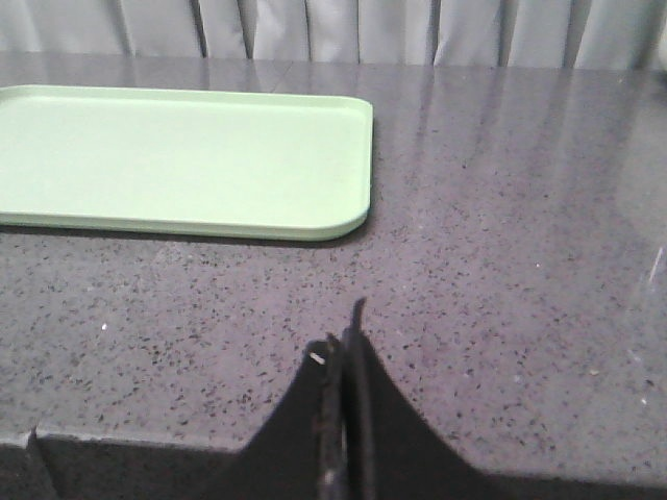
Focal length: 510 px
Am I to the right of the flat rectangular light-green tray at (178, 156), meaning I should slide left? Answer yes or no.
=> Yes
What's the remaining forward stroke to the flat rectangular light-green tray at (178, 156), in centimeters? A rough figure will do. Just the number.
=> 29
